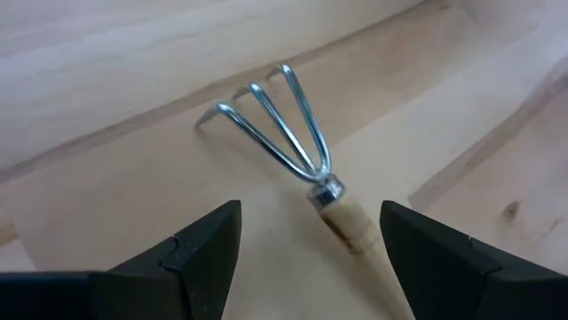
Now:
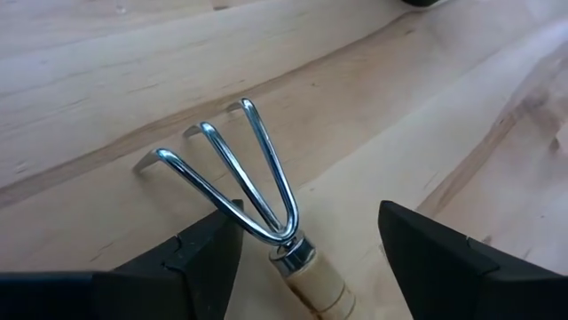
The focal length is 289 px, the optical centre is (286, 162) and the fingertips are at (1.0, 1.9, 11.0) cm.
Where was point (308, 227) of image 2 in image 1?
[341, 174]
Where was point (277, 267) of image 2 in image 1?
[313, 203]
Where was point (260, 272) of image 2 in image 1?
[300, 209]
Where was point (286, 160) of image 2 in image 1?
[323, 120]
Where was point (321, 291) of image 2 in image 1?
[349, 221]
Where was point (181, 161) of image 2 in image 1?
[237, 114]
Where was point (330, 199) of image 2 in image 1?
[362, 153]
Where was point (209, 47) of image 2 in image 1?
[262, 24]
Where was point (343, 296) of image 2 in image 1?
[369, 228]
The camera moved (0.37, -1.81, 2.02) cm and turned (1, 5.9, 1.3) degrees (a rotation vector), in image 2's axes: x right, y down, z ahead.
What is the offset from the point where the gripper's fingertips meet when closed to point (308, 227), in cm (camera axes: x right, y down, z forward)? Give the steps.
Match in image 1: (341, 174)
Lens distortion: small
With the camera's turn undone = (341, 174) rotated by (-1, -5.9, -1.3) degrees = (311, 178)
Parallax in y = 178 − 227 = -49 px
Pixels from centre = 178 − 162 = 16 px
Depth = (focal length × move down − pixels from centre × move ahead) / parallax = (289 × (-1.81) − 16 × 2.02) / (-49) = (-523.09 − 32.32) / (-49) = -555.41 / (-49) = 11.3 cm
Right of the camera = (x − centre x) × depth / focal length = (308 − 286) × 11.3 / 289 = 0.9 cm
Down from the camera = (y − centre y) × depth / focal length = (227 − 162) × 11.3 / 289 = 2.5 cm
From the fingertips = (right, down, depth) − fingertips = (0.9, 2.5, 11.3) − (1.0, 1.9, 11.0) = (-0.1, 0.6, 0.3) cm
Between the fingers? yes
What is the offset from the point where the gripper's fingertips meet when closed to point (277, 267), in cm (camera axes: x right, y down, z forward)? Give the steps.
Match in image 1: (313, 203)
Lens distortion: small
With the camera's turn undone = (313, 203) rotated by (-1, -5.9, -1.3) degrees = (284, 208)
Parallax in y = 208 − 267 = -59 px
Pixels from centre = 208 − 162 = 46 px
Depth = (focal length × move down − pixels from centre × move ahead) / parallax = (289 × (-1.81) − 46 × 2.02) / (-59) = (-523.09 − 92.92) / (-59) = -616.01 / (-59) = 10.4 cm
Right of the camera = (x − centre x) × depth / focal length = (277 − 286) × 10.4 / 289 = -0.3 cm
Down from the camera = (y − centre y) × depth / focal length = (267 − 162) × 10.4 / 289 = 3.8 cm
From the fingertips = (right, down, depth) − fingertips = (-0.3, 3.8, 10.4) − (1.0, 1.9, 11.0) = (-1.3, 1.9, -0.6) cm
Between the fingers? maybe
